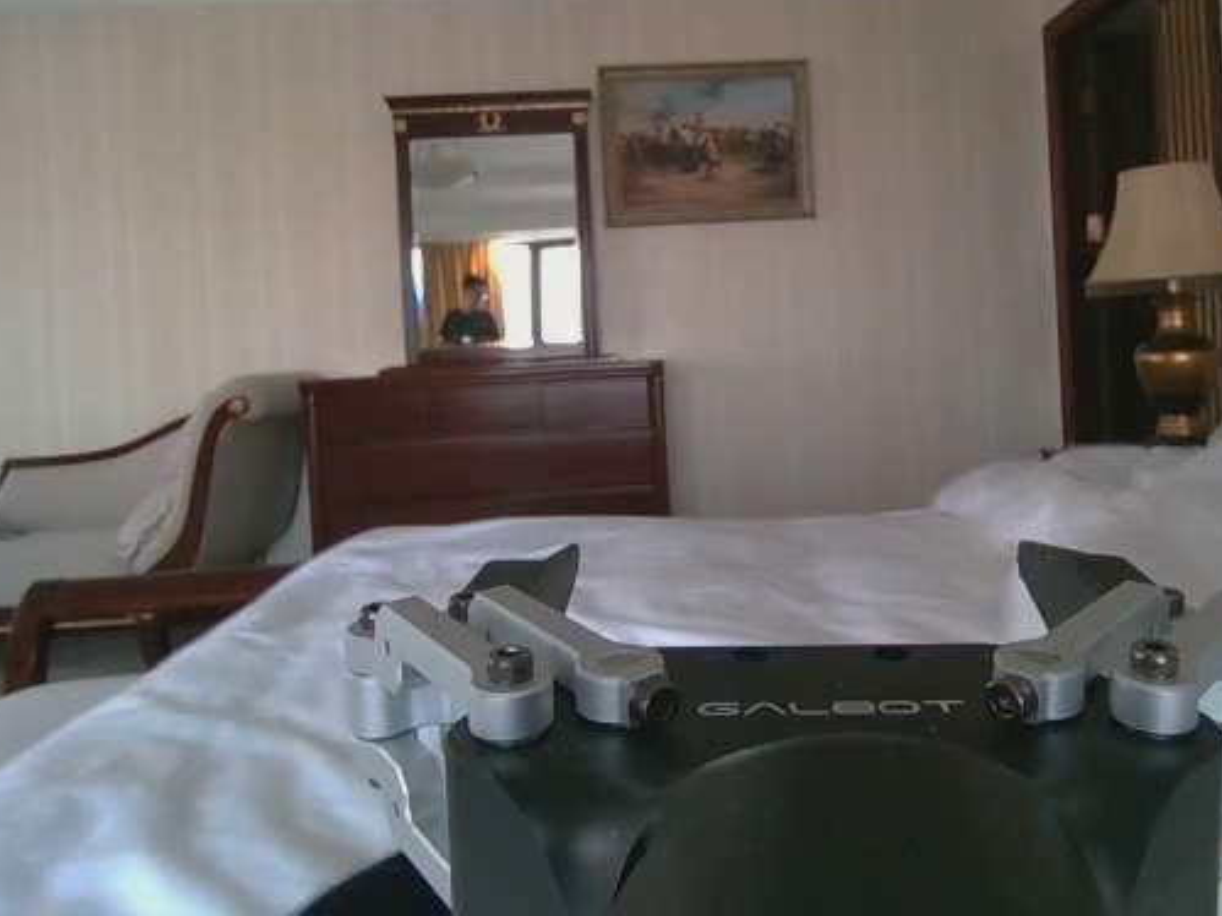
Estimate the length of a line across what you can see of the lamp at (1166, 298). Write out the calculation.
True size ≈ 58.5 cm
Opposite edges: (1141, 382), (1206, 164)
Size in pixels = √((1206 - 1141)² + (382 - 164)²) = 227 px
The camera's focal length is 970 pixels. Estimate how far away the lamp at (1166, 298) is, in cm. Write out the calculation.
Distance from the camera = focal length · true size / size in pixels = 970 · 58.5 / 227 = 250.0 cm
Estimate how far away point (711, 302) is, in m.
3.708
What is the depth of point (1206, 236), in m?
2.403
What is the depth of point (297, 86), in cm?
356.3
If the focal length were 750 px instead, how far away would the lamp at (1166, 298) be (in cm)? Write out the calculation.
Distance from the camera = focal length · true size / size in pixels = 750 · 58.5 / 227 = 193.3 cm
